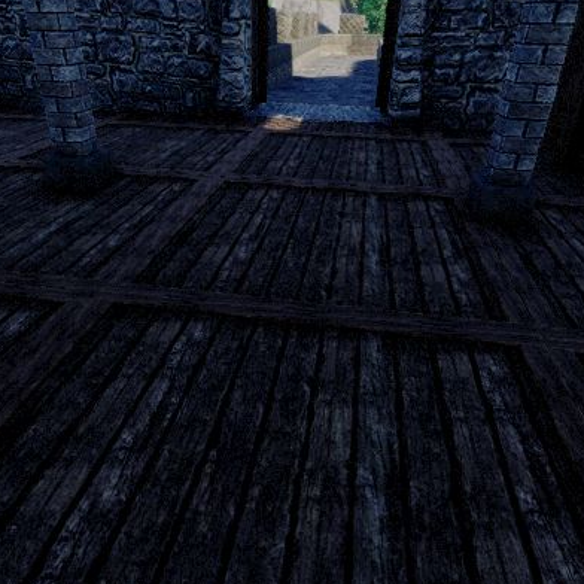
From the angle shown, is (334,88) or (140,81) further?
(334,88)

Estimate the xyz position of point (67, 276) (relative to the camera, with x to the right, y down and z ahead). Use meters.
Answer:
(-1.74, -0.12, 3.65)

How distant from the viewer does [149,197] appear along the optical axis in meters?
5.30

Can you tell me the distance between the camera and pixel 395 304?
136 inches

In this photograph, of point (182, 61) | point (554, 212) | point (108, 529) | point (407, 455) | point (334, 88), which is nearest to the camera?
point (108, 529)

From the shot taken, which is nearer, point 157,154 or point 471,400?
point 471,400

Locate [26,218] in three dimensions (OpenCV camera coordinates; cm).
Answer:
(-264, -73, 465)

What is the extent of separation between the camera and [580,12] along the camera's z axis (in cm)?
697

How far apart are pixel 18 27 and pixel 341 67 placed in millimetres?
14003

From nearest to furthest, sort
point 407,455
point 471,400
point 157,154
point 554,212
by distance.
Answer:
1. point 407,455
2. point 471,400
3. point 554,212
4. point 157,154

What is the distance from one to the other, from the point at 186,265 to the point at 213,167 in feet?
9.31

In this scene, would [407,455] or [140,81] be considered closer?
[407,455]

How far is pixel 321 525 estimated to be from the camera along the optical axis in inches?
75.6

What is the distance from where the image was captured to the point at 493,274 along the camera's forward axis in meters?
3.84

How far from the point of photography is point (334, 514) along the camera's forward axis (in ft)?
6.44

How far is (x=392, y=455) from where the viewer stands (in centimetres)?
225

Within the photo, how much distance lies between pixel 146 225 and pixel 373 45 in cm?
2668

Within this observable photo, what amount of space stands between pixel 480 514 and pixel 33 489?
189 cm

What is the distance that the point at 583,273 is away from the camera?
3986mm

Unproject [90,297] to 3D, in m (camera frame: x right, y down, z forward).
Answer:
(-1.43, 0.04, 3.33)

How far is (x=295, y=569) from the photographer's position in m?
1.76

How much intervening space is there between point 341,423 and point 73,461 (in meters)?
1.28

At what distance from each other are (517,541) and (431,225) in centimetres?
338
